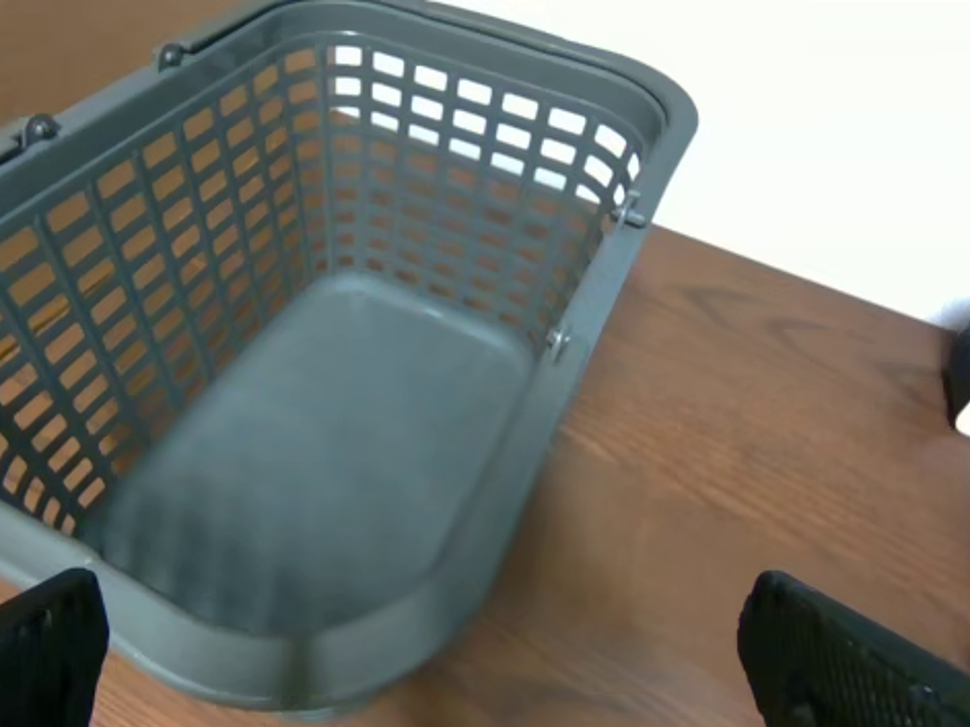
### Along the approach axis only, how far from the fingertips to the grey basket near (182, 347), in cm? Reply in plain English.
The gripper's remaining advance to be level with the grey basket near (182, 347) is 38.4 centimetres.

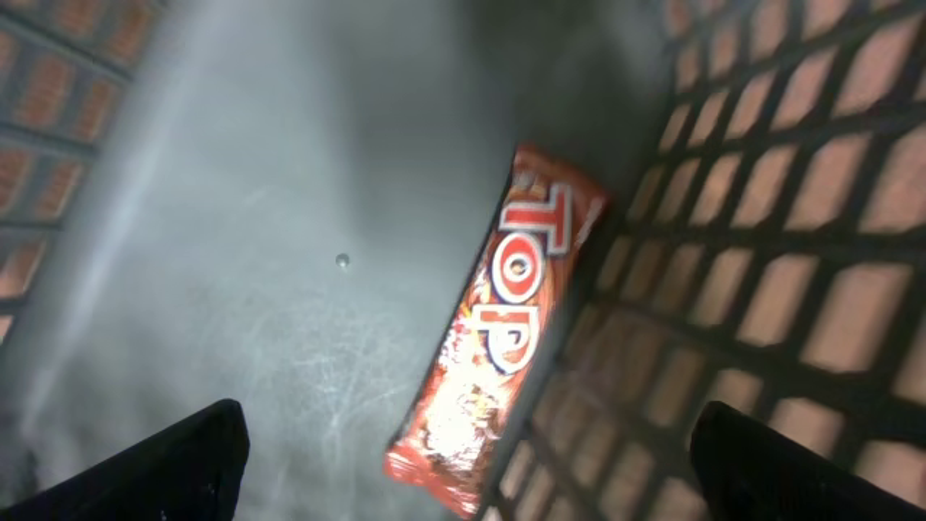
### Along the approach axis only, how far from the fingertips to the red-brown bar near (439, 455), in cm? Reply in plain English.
The gripper's remaining advance to be level with the red-brown bar near (439, 455) is 9.4 centimetres.

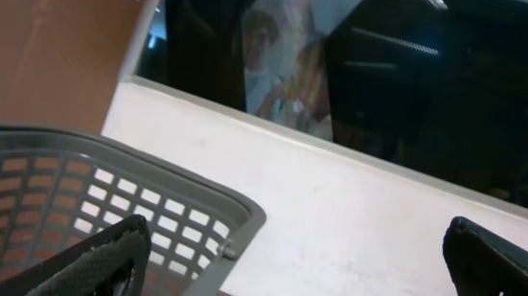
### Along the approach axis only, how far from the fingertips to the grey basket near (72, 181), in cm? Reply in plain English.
The gripper's remaining advance to be level with the grey basket near (72, 181) is 25.9 centimetres.

